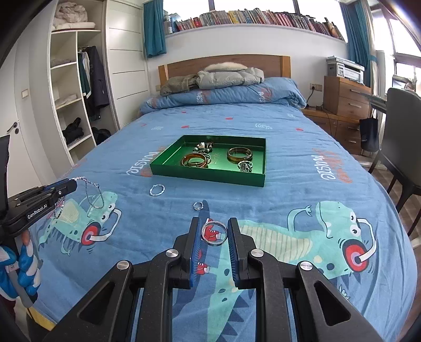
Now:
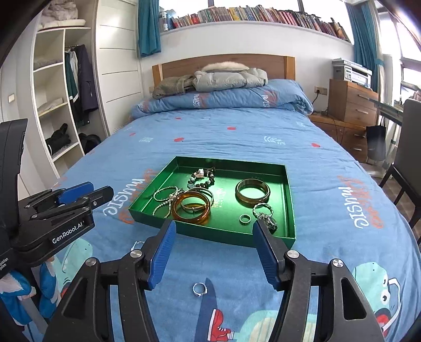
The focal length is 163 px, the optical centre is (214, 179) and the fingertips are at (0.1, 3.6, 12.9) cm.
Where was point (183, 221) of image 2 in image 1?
[188, 167]
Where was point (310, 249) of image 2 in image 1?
[280, 186]
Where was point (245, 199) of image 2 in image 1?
[234, 158]
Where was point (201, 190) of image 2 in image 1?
[202, 154]
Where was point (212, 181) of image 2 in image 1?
[210, 150]
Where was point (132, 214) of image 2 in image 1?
[152, 168]
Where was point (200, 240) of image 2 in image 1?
[199, 180]
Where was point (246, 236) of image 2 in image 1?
[232, 172]
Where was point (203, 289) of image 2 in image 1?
[200, 205]
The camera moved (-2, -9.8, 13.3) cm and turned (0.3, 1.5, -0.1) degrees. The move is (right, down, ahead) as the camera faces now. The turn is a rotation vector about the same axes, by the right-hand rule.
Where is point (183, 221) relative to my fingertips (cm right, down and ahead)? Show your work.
Same point in image 1: (188, 167)
Lens distortion: small
Corrected for the turn = (188, 167) rotated by (-0.3, -1.5, 0.1) degrees = (184, 168)
Disparity in y = 168 - 221 = -53 px
Pixels from centre = 168 - 179 = -11 px
Depth = (focal length * move down - pixels from centre * move ahead) / disparity = (163 * (-9.8) - (-11) * 13.3) / (-53) = (-1597.4 - (-146.3)) / (-53) = -1451.1 / (-53) = 27.4 cm
Right of the camera ~ -5.4 cm
Down from the camera ~ 7.3 cm
From the fingertips = (right, down, depth) - fingertips = (-5.4, 7.3, 27.4) - (0.1, 3.6, 12.9) = (-5.5, 3.7, 14.5) cm
Between the fingers? no
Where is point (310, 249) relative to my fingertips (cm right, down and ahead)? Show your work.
Same point in image 1: (280, 186)
Lens distortion: too large to triangulate
Depth by eye ~ 21.9 cm
Right of the camera ~ 16.1 cm
Down from the camera ~ 11.6 cm
From the fingertips = (right, down, depth) - fingertips = (16.1, 11.6, 21.9) - (0.1, 3.6, 12.9) = (16.0, 8.0, 9.0) cm
Between the fingers? no
